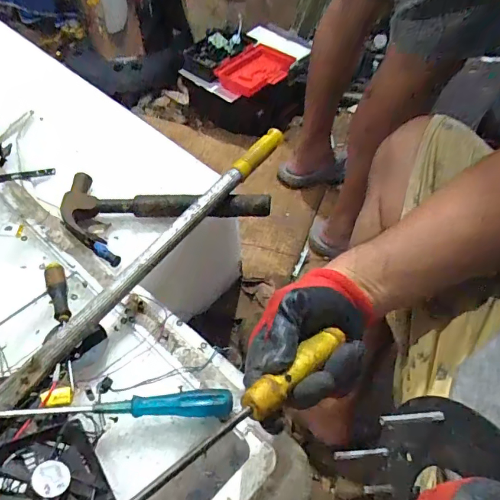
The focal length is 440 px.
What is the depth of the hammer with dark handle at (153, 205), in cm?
64.4
